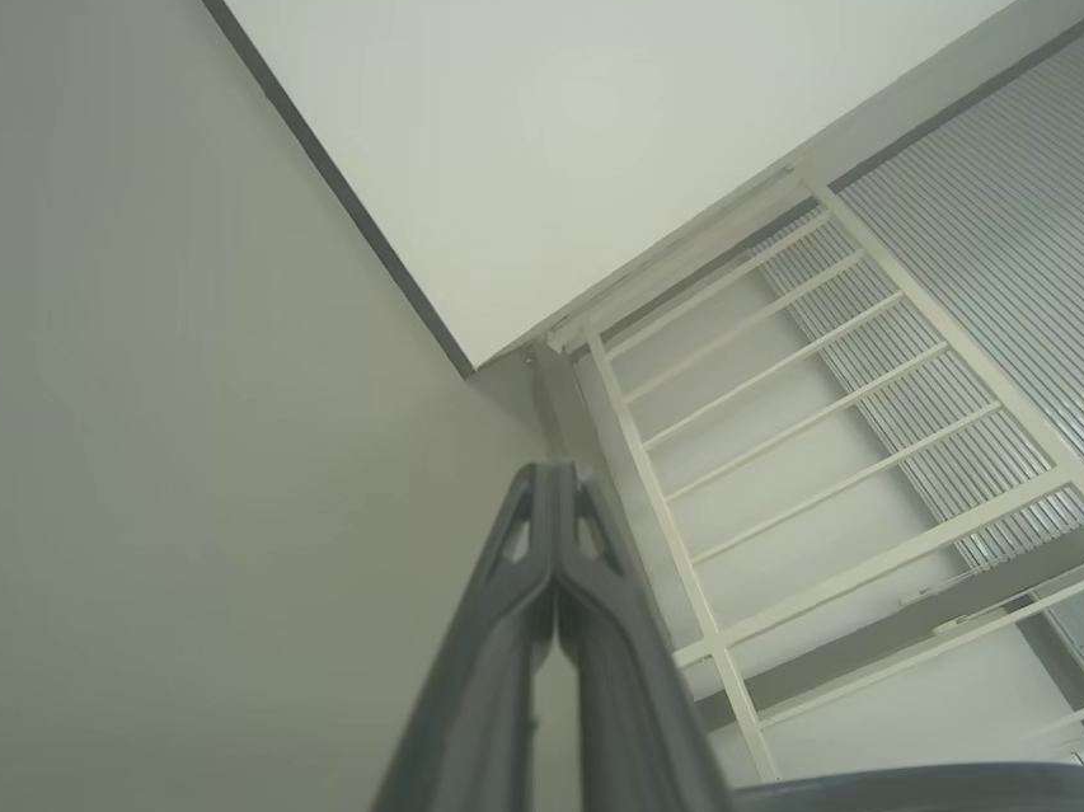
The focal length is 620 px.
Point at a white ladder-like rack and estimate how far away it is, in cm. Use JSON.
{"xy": [1071, 474], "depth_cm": 95.8}
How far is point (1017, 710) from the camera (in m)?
0.944
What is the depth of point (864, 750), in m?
1.009
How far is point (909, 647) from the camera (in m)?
1.023
